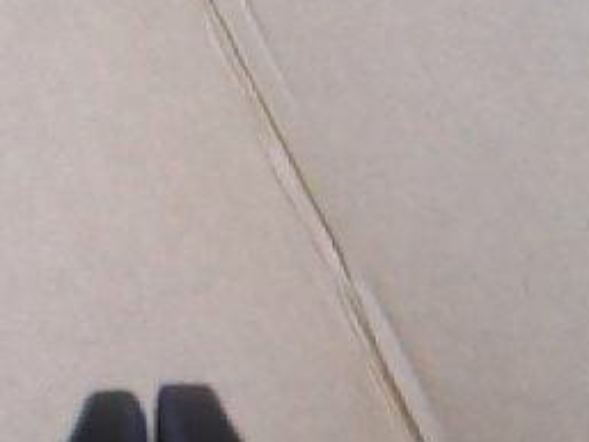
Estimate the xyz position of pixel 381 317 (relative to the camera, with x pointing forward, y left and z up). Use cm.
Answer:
(27.0, -2.0, -2.2)

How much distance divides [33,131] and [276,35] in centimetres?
6.5

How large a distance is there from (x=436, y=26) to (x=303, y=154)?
0.043 m

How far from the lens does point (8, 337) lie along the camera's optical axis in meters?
0.245

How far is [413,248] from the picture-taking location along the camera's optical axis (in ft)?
0.888

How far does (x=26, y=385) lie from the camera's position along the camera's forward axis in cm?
24.3

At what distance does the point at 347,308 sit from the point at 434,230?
2.7 centimetres

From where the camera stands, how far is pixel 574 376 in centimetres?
26.2

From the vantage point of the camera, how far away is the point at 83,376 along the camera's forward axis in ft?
0.814

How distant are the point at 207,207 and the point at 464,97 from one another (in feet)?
0.213

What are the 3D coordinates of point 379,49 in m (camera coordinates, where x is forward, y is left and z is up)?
(0.276, -0.020, 0.041)

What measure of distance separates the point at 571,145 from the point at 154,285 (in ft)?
0.325

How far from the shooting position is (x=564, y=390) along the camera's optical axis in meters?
0.262

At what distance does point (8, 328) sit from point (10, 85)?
5.9 centimetres

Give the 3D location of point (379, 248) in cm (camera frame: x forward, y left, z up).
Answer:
(27.2, -2.0, -0.6)

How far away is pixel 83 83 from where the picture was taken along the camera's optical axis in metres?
0.271

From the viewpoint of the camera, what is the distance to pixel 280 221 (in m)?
0.275

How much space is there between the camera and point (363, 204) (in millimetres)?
273
